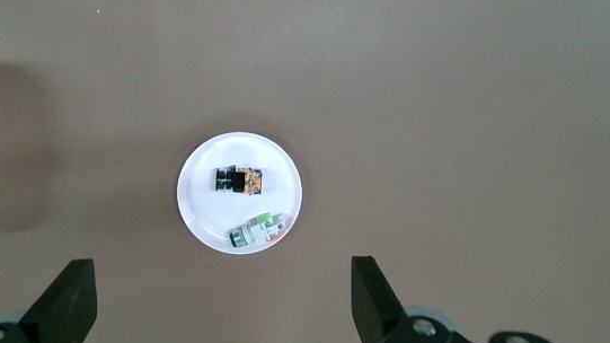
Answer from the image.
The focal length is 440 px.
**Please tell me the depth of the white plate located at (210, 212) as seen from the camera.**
26 inches

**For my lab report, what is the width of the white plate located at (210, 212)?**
7 inches

